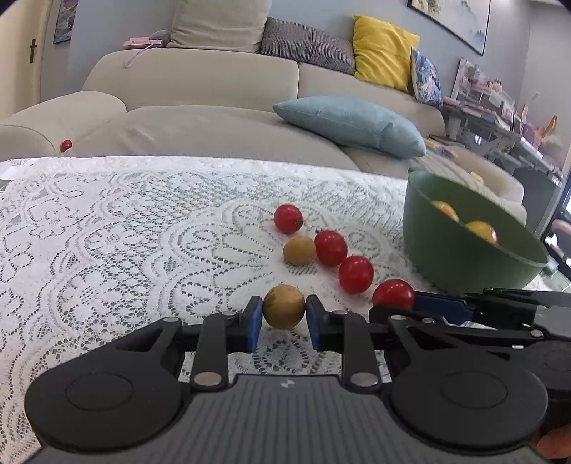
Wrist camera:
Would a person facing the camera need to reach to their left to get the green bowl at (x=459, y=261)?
Yes
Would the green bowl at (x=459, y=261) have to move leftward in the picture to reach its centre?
Yes
